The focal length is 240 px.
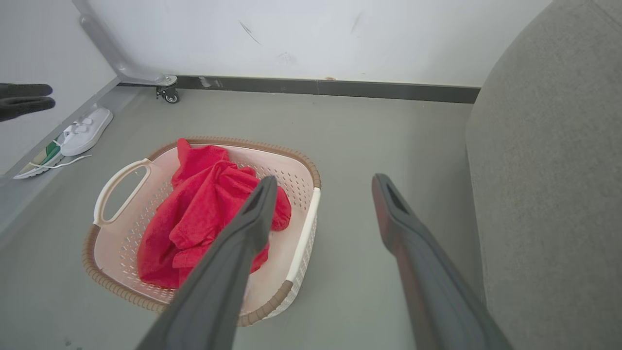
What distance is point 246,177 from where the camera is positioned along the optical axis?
0.356 metres

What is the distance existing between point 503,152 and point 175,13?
719 mm

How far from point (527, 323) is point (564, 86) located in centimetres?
19.1

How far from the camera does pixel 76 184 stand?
57.1 centimetres

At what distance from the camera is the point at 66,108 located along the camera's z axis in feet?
1.932

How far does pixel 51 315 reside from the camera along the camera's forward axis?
0.389 m

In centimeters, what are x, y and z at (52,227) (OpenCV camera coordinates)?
(-57.5, 12.0, 50.1)

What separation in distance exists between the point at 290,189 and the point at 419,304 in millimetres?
355

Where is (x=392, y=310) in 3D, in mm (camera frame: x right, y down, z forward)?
(119, 201, 348)

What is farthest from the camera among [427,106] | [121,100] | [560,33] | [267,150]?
[121,100]

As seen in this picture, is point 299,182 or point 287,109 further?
point 287,109

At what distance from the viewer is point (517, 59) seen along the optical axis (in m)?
0.257

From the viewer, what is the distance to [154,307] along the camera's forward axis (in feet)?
0.778

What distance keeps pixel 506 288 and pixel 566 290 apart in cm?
7.0

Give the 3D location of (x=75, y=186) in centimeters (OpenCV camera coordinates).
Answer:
(-58.3, 3.2, 56.7)

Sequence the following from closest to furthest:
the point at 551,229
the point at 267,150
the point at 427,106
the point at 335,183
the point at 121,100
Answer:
the point at 551,229, the point at 267,150, the point at 335,183, the point at 427,106, the point at 121,100

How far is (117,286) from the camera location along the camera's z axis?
0.252 m

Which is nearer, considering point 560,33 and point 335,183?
point 560,33

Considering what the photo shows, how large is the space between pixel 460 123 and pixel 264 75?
509mm

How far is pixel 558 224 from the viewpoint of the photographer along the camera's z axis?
0.163 metres

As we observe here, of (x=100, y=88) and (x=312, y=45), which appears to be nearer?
(x=312, y=45)

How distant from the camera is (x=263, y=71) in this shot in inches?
25.43

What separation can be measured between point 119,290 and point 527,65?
19.32 inches
